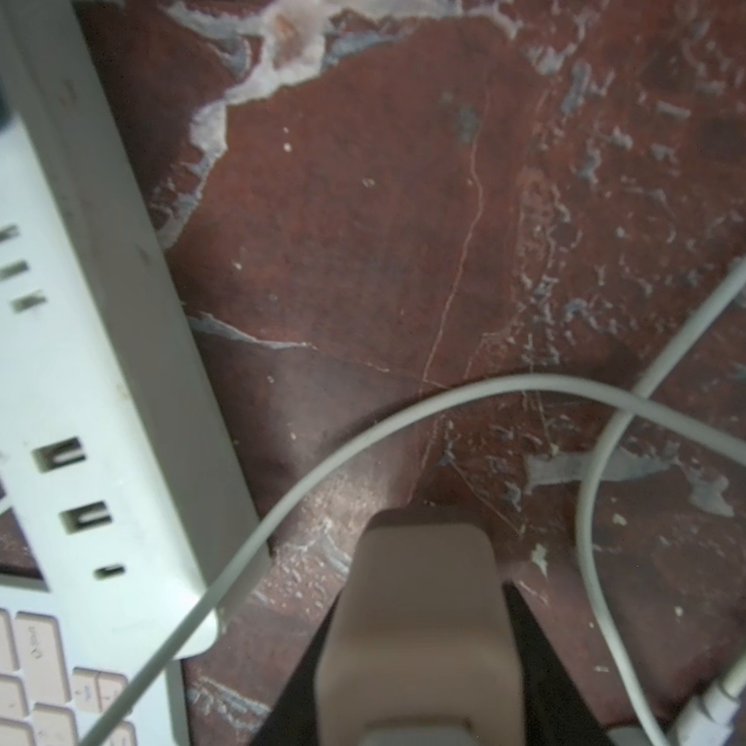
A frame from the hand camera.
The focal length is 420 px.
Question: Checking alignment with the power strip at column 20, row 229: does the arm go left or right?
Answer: left

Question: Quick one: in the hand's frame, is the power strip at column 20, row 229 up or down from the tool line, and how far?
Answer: Up: 2.9in

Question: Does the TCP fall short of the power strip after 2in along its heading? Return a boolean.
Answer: False

